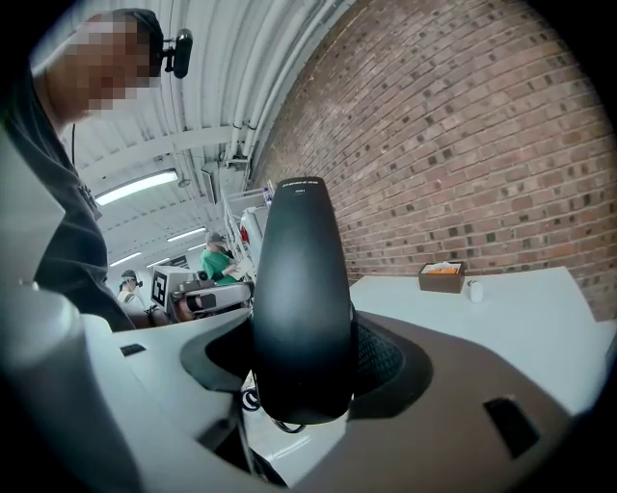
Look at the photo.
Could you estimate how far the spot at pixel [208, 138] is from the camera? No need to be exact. 137 centimetres
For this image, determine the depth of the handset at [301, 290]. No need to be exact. 9 centimetres
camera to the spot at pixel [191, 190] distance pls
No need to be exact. 255 centimetres
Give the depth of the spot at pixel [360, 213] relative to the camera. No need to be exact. 97 centimetres
